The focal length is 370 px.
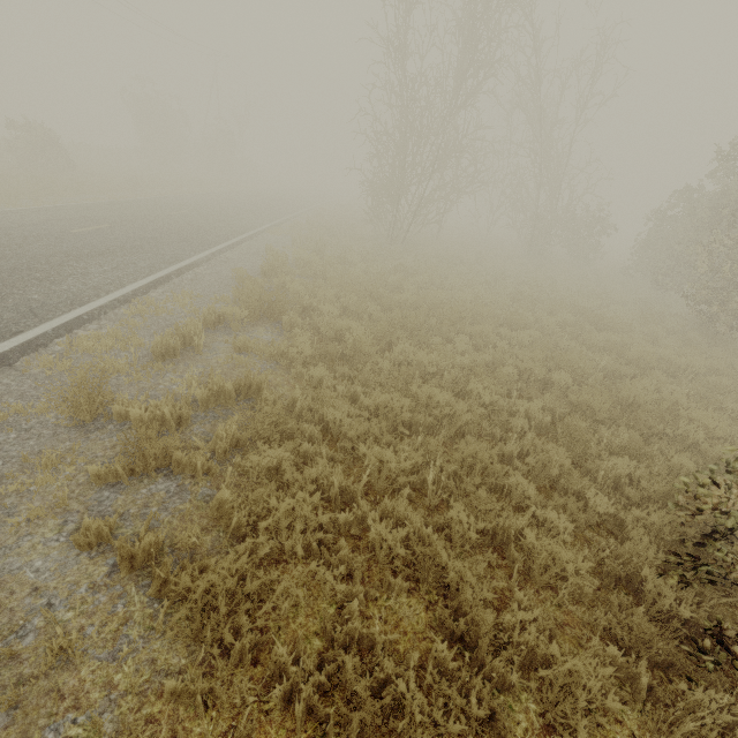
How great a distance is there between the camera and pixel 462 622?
2.92m

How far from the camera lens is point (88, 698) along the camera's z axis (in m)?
2.36

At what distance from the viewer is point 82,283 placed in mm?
7734

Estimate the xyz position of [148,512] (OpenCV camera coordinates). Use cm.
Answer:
(-212, 138, 354)

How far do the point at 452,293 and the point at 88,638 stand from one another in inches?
469

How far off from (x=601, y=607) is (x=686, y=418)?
4813 mm

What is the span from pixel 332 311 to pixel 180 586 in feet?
22.5

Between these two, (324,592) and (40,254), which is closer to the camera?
(324,592)

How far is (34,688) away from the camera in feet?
7.62

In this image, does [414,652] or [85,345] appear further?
[85,345]

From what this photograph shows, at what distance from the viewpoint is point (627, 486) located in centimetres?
529

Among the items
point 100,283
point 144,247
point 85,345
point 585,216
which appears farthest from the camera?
point 585,216

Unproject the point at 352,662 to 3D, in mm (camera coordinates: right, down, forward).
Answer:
(-117, 2060, 2590)

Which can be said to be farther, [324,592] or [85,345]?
[85,345]

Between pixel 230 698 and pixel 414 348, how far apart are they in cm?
606

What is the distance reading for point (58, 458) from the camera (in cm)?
383

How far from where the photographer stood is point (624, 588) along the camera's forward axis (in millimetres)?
3850

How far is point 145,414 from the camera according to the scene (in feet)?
14.4

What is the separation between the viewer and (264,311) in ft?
26.1

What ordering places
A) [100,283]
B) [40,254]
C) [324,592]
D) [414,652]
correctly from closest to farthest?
[414,652] < [324,592] < [100,283] < [40,254]

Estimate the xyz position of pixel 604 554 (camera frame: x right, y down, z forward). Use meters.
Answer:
(2.51, 1.97, 3.93)
